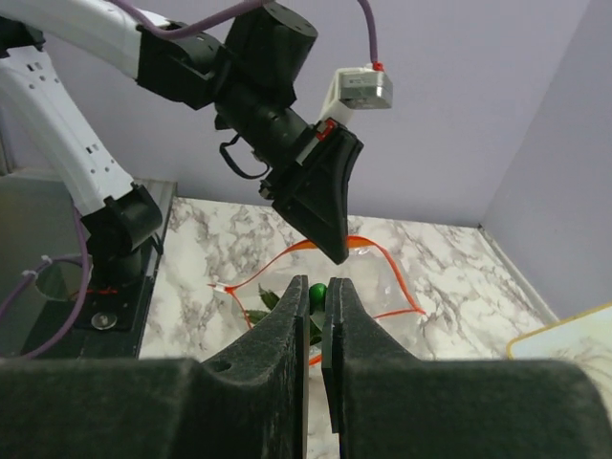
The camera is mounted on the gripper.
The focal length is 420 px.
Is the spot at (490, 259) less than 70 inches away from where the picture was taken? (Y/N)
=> Y
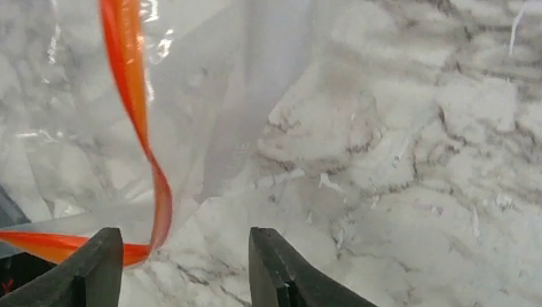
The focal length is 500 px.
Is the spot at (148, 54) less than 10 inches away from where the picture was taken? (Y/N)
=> N
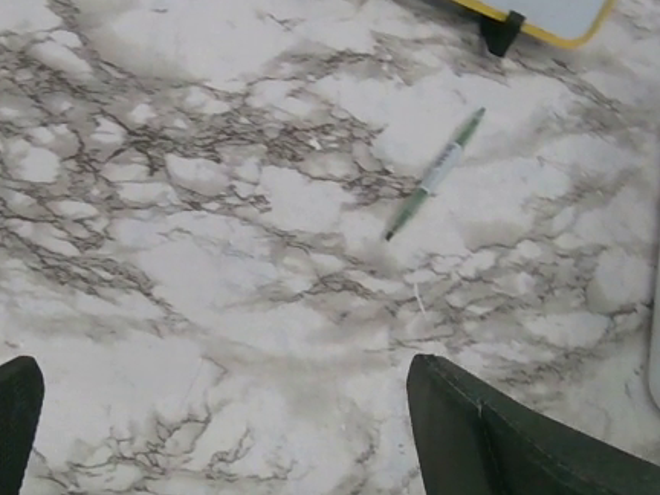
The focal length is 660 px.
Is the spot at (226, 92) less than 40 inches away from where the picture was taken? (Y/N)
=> Y
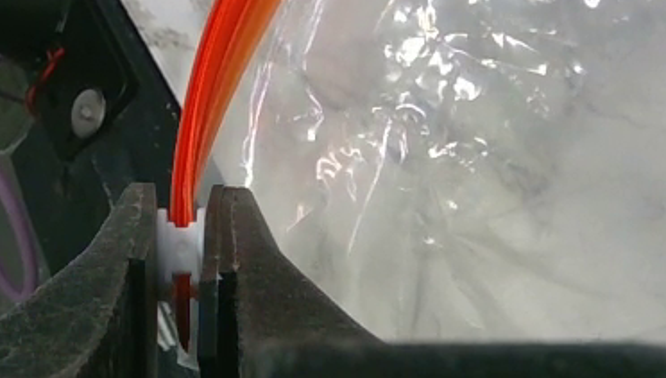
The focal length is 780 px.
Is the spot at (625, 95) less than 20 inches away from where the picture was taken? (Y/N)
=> Y
